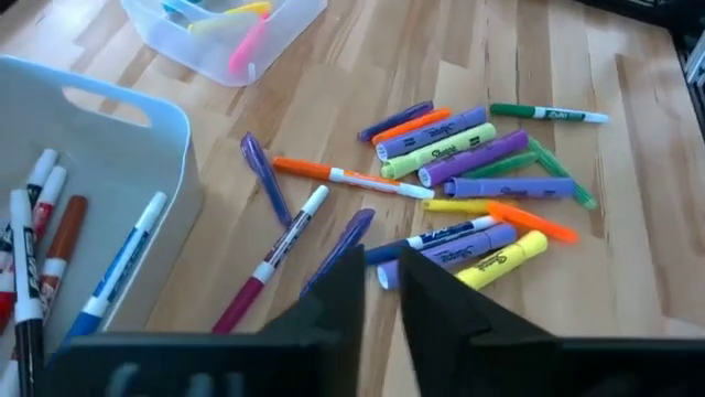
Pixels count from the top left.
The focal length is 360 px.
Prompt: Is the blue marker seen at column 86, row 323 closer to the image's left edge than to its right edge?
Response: yes

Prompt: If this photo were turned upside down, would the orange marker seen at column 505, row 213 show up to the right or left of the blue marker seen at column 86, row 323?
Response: left

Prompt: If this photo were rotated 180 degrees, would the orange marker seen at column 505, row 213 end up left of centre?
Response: yes

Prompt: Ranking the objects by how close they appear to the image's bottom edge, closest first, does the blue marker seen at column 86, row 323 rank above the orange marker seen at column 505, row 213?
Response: yes

